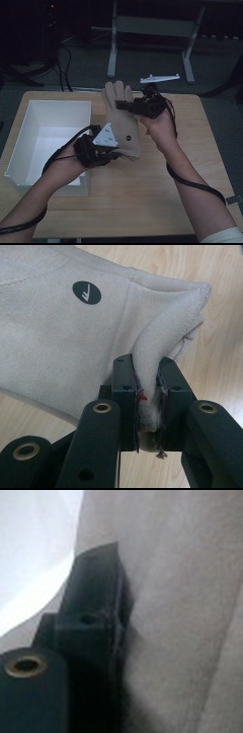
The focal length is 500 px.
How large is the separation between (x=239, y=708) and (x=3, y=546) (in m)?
0.39

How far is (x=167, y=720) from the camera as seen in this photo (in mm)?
74

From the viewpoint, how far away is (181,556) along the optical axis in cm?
7.1

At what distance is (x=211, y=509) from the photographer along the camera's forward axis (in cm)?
6.7

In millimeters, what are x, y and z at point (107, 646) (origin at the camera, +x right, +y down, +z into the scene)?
(-2, 5, 77)

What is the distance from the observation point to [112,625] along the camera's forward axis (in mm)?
80

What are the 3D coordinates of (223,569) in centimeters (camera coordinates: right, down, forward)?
(1.4, -0.6, 6.9)

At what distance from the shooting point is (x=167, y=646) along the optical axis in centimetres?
7.3

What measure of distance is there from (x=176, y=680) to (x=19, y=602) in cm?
40.5

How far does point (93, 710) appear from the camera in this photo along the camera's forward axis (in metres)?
0.08

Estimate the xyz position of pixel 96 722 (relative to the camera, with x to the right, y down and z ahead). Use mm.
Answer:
(-4, 17, 79)

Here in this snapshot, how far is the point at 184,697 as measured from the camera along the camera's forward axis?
0.240 feet

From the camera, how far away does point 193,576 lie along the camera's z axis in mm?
70

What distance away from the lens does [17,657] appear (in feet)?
0.25
